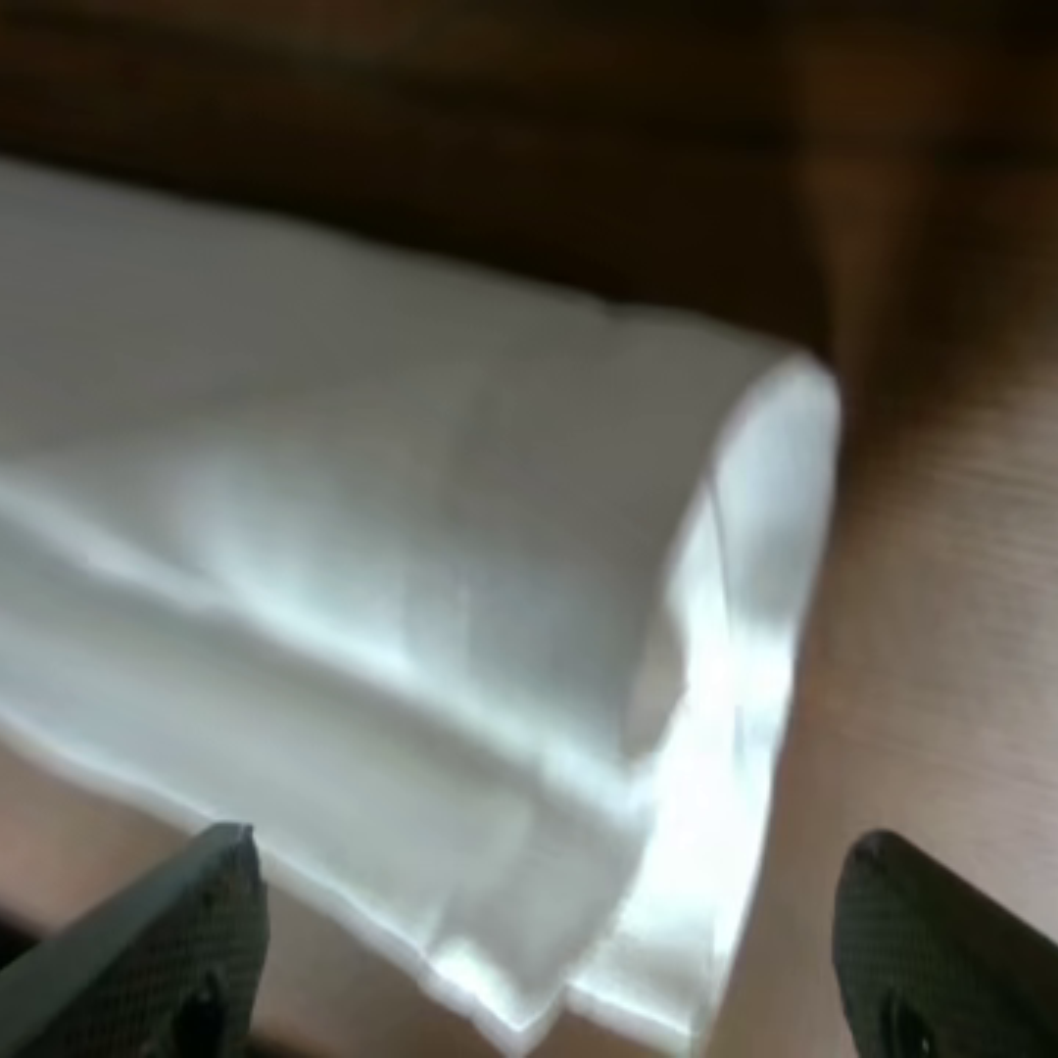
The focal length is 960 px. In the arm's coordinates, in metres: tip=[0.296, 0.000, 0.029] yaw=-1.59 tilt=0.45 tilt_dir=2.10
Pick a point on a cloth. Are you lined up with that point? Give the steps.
Cloth: at (327, 518)
Where the gripper would land: (677, 601)
Offset right in the picture ≈ -0.031 m
Offset up in the picture ≈ 0.024 m
Picture right, in the arm's axes = (cos(yaw), sin(yaw)) = (cos(-1.59), sin(-1.59)) = (-0.019, -1.000)
Picture up, in the arm's axes = (-sin(yaw), cos(yaw)) = (1.000, -0.019)
Move = offset right * picture right + offset up * picture up = -0.031 * (-0.019, -1.000) + 0.024 * (1.000, -0.019) = (0.025, 0.031) m
New position = tip + move = (0.296, 0.000) + (0.025, 0.031) = (0.321, 0.031) m
Length of the move = sqrt(0.025^2 + 0.031^2) = 0.040 m
Lined up (within 0.02 m)? 0.040 >= 0.02, so no
